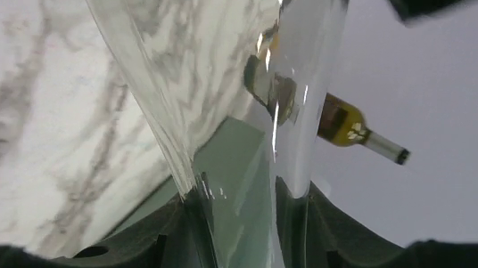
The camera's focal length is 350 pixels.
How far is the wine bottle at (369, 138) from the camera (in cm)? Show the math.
Actual span ~ 15.5 cm
Endpoints: (321, 113), (407, 158)
Apparent span = sqrt((407 - 321)**2 + (158 - 113)**2) = 97 px
Depth = focal length * actual span / apparent span = 350 * 15.5 / 97 = 55.9 cm
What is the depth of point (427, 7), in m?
0.137
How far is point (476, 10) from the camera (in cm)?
66.7
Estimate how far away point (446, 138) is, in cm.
66.4
